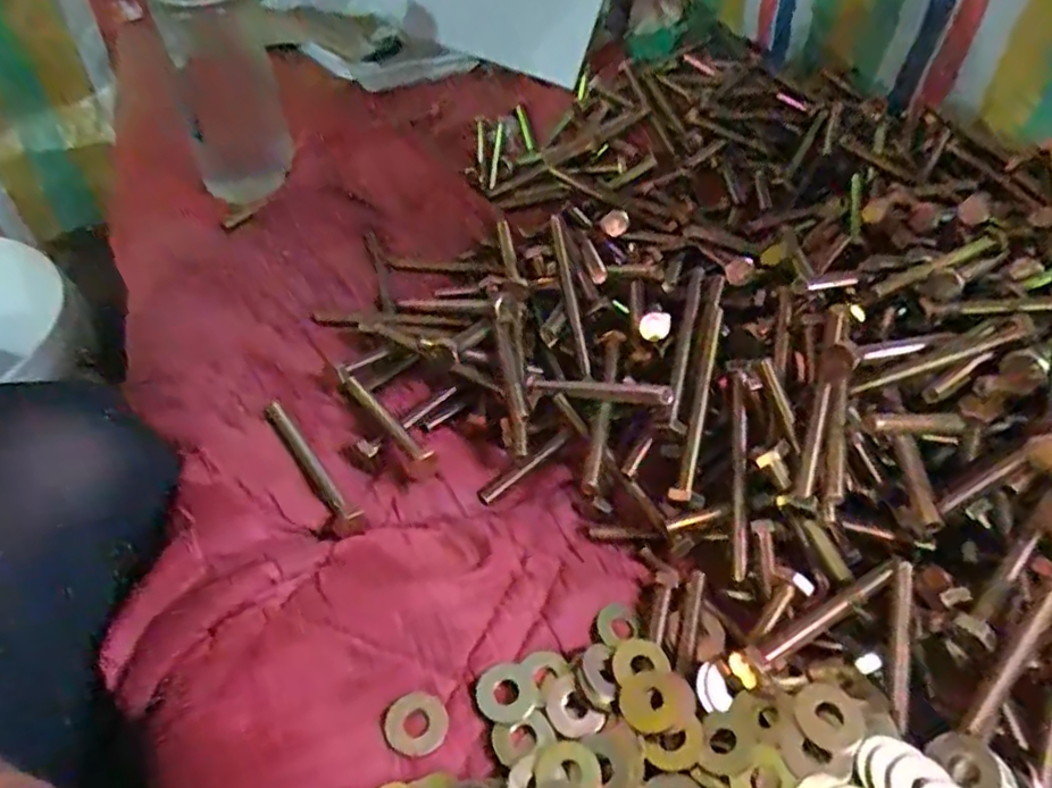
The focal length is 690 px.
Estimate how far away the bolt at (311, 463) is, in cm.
35.1
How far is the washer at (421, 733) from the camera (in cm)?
27.3
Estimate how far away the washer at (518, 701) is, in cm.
28.3
